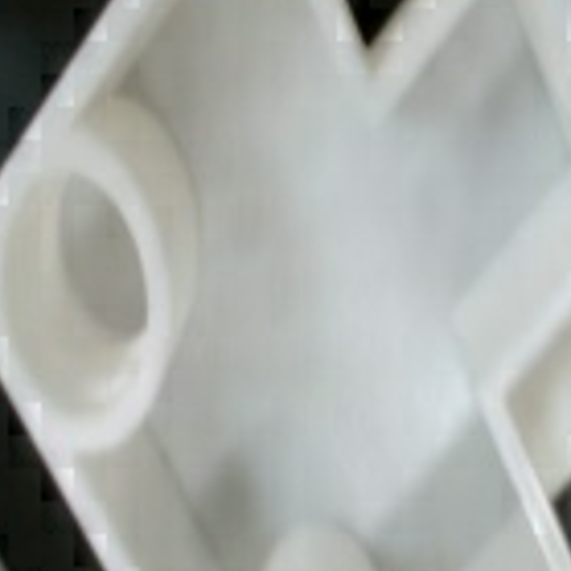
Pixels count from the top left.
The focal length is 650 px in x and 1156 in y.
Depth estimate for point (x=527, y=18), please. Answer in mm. ~124 millimetres
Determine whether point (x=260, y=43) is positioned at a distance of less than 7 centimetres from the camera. No
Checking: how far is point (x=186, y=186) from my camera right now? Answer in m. ~0.137 metres
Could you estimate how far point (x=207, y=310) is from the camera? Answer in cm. ~14.5 centimetres
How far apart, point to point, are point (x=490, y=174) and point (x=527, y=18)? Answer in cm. ~1.9 centimetres
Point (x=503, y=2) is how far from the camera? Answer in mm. ~129 millimetres
